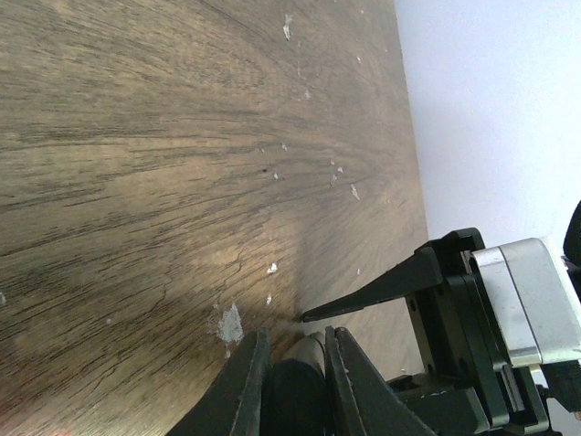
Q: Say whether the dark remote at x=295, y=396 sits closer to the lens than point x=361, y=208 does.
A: yes
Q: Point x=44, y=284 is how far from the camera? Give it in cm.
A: 9.2 cm
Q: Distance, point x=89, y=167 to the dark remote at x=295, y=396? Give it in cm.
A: 8.8 cm
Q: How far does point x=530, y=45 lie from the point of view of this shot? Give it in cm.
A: 61.7 cm
